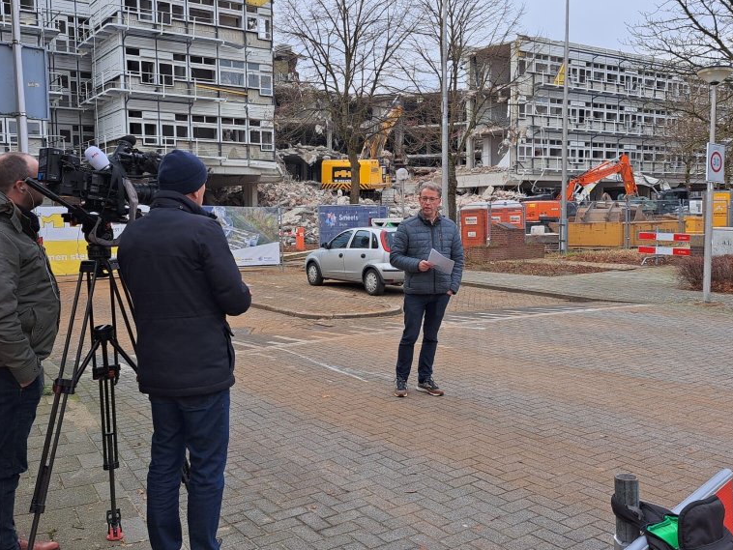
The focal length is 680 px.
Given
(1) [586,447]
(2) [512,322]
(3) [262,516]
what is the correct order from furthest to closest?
(2) [512,322]
(1) [586,447]
(3) [262,516]

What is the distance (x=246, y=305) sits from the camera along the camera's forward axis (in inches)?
117

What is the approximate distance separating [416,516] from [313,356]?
4924 mm

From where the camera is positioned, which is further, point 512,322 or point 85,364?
point 512,322

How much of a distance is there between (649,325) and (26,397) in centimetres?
1064

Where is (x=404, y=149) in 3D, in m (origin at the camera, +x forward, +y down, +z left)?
(38.43, -7.14, -2.14)

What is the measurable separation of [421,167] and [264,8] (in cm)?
2145

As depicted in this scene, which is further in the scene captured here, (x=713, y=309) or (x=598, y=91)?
(x=598, y=91)

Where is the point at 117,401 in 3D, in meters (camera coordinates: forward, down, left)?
(6.41, 1.22, 2.40)

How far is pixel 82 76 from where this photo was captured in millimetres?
42787

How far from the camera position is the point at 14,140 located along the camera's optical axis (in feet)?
124

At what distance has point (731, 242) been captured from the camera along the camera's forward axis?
62.7 feet

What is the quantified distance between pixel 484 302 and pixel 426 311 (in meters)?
9.00

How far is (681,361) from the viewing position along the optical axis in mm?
8674

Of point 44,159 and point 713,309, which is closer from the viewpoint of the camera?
point 44,159

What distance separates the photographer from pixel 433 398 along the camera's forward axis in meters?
6.66

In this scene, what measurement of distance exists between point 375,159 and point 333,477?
4820 cm

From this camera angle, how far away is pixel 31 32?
3781 cm

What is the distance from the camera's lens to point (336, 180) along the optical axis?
50.2m

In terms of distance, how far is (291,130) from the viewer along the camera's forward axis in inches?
1279

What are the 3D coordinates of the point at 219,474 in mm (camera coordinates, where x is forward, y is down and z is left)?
(3036, 897, 666)

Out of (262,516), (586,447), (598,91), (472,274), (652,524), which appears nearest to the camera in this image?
(652,524)

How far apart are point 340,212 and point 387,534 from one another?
70.7 feet
